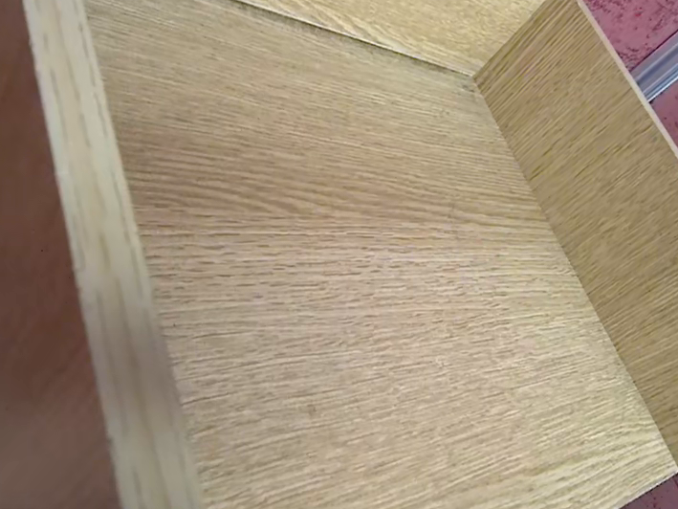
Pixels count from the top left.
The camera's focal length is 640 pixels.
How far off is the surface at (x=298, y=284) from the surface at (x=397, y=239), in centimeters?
My estimate is 6.5 cm.
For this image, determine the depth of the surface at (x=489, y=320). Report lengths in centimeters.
Looks like 29.1 cm.
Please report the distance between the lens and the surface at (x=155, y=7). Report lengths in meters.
Around 0.257 m.
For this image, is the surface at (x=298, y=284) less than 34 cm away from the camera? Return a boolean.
true
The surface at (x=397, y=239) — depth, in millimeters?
Looks like 280 mm.
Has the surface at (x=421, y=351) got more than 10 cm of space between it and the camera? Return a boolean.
true
